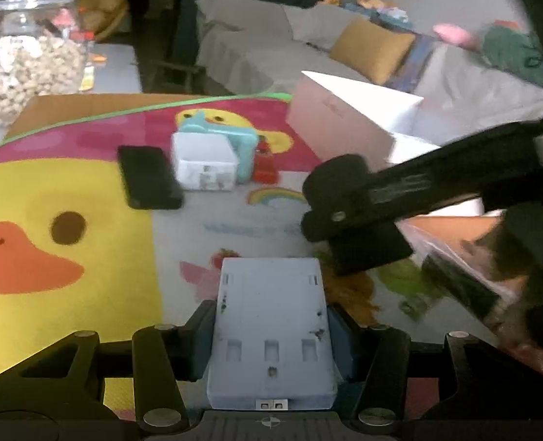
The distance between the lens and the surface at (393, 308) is 8 in.
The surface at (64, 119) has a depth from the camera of 13 in.
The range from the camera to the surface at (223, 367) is 4 in.
